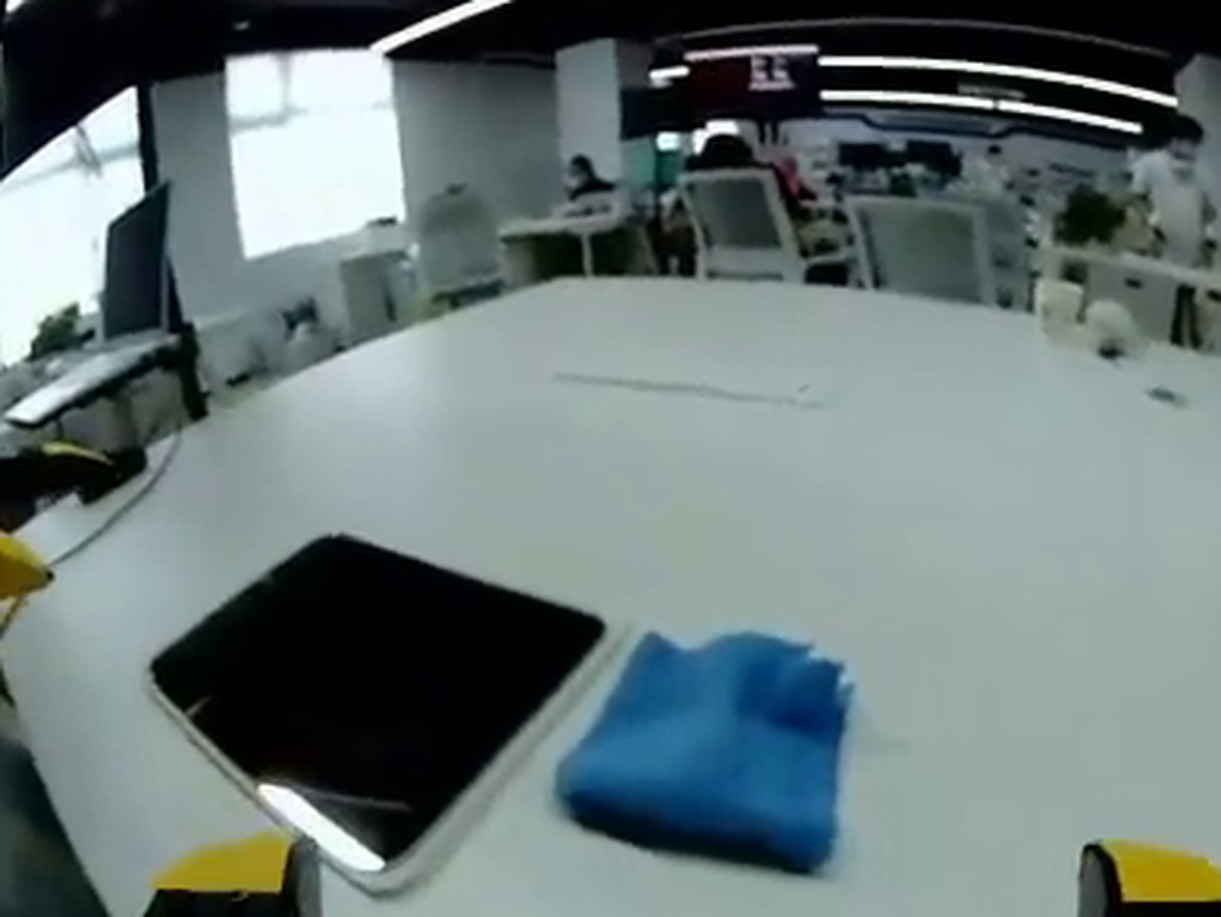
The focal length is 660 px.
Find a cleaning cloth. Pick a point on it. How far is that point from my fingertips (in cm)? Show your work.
Where the fingertips would meet: pixel (728, 823), depth ≈ 12.8 cm
Cleaning cloth: pixel (705, 746), depth ≈ 21.6 cm
Ahead = object depth - fingertip depth = 21.6 - 12.8 = 8.8 cm
Right of the fingertips ≈ 0.0 cm
Down from the fingertips ≈ 0.9 cm
Total distance = sqrt(ahead^2 + right^2 + down^2) = sqrt(8.8^2 + 0.0^2 + 0.9^2) = 8.8 cm
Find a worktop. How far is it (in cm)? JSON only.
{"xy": [978, 571], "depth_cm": 32.7}
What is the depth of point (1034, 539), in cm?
34.9
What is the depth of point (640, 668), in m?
0.264
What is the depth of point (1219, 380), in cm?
67.2
